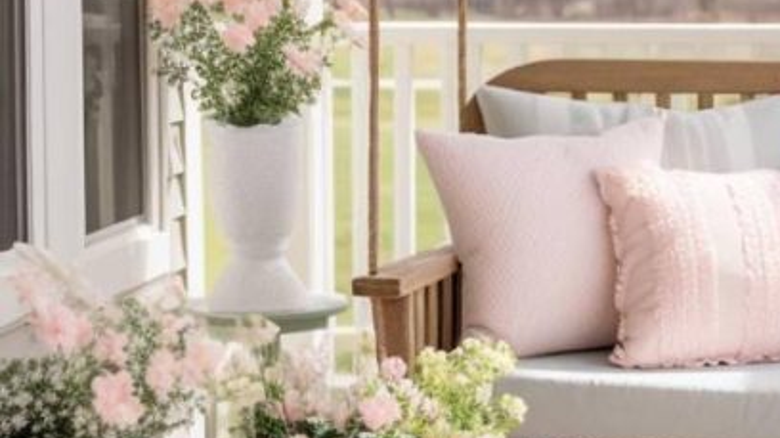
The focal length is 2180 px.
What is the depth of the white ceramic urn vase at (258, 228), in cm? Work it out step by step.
Opposite edges: (254, 126), (258, 315)
True span ≈ 36.4 cm
Span in pixels = √((258 - 254)² + (315 - 126)²) = 189 px
Distance = focal length · true span / span in pixels = 2180 · 36.4 / 189 = 419.9 cm
